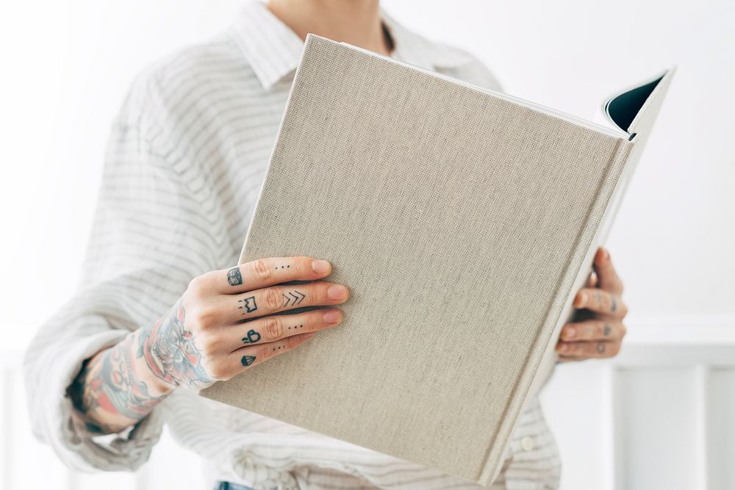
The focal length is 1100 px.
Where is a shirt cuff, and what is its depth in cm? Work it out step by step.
Location: (62, 408)
Opposite edges: (32, 349), (126, 469)
Span in pixels = sqrt((126 - 32)^2 + (469 - 349)^2) = 152 px
Actual span: about 11.7 cm
Distance = focal length * actual span / span in pixels = 1100 * 11.7 / 152 = 84.7 cm
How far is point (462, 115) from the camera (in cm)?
70.5
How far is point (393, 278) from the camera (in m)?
0.73
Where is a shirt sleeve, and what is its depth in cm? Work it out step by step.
Location: (123, 278)
Opposite edges: (70, 466), (170, 102)
Span in pixels = sqrt((170 - 70)^2 + (466 - 102)^2) = 377 px
Actual span: about 29.8 cm
Distance = focal length * actual span / span in pixels = 1100 * 29.8 / 377 = 86.9 cm
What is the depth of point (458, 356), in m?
0.75
